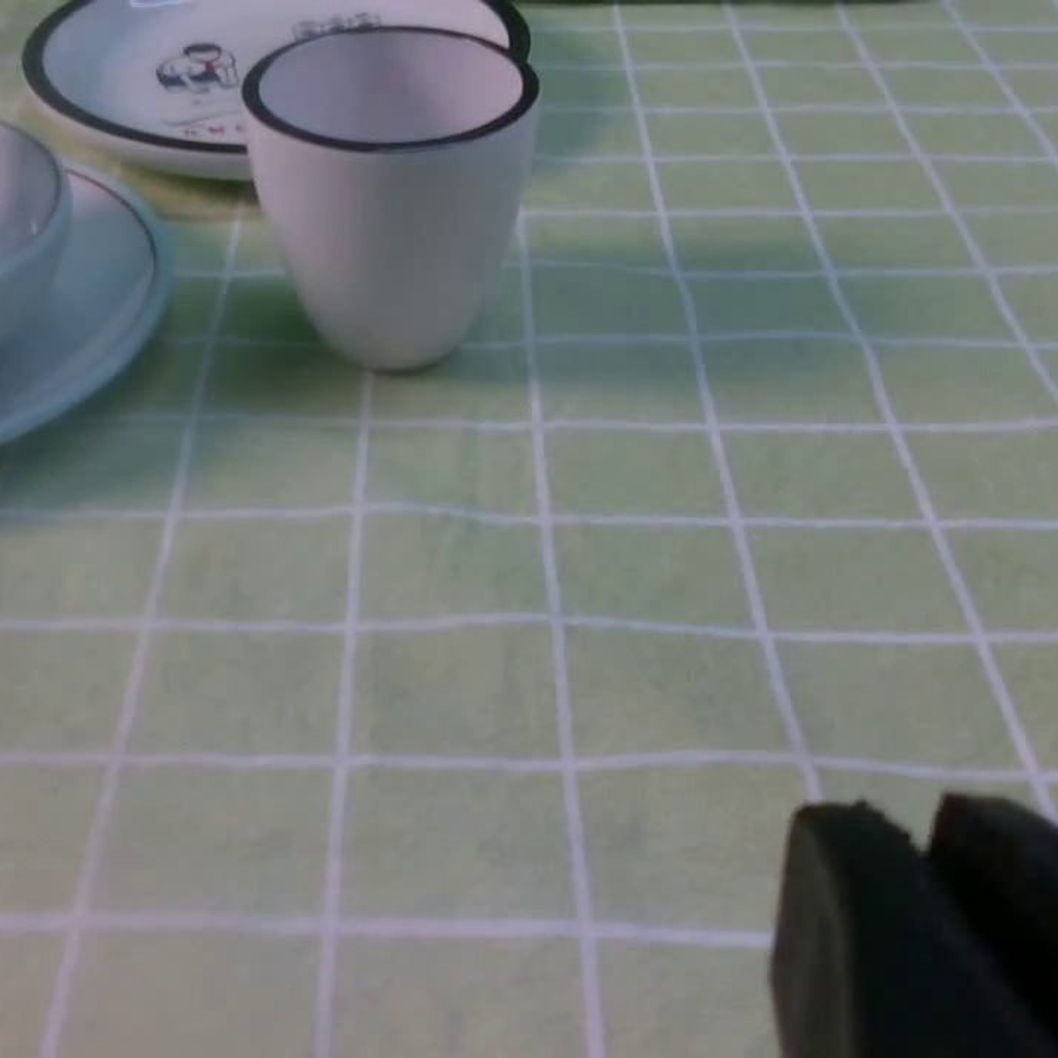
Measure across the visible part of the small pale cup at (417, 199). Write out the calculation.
Real size ≈ 6.9 cm
Opposite edges: (259, 199), (520, 199)
Apparent size = 520 - 259 = 261 px
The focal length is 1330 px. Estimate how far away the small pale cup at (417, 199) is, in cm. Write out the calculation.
Distance = focal length * real size / apparent size = 1330 * 6.9 / 261 = 35.2 cm
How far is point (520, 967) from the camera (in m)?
0.247
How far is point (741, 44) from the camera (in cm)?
55.1
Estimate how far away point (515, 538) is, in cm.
33.4
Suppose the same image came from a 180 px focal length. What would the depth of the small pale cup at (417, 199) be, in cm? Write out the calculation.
Distance = focal length * real size / apparent size = 180 * 6.9 / 261 = 4.8 cm
